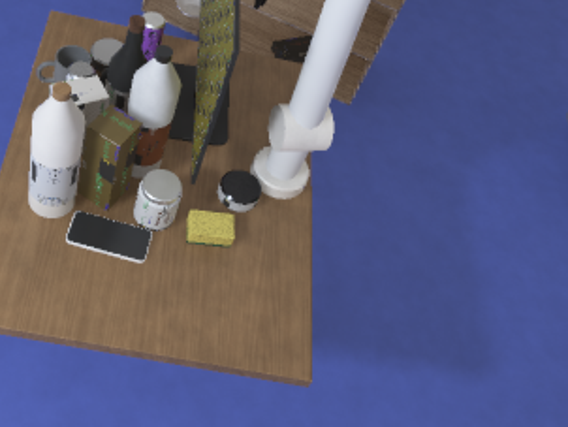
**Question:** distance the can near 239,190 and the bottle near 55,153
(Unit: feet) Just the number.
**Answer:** 1.3

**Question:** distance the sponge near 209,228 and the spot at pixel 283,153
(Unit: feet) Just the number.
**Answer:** 0.7

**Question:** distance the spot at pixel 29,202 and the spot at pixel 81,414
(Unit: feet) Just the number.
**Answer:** 2.2

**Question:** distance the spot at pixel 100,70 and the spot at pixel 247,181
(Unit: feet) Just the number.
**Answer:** 1.4

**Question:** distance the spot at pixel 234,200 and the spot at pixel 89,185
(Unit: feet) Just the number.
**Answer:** 0.9

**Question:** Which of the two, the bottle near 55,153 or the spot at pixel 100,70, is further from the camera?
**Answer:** spot at pixel 100,70

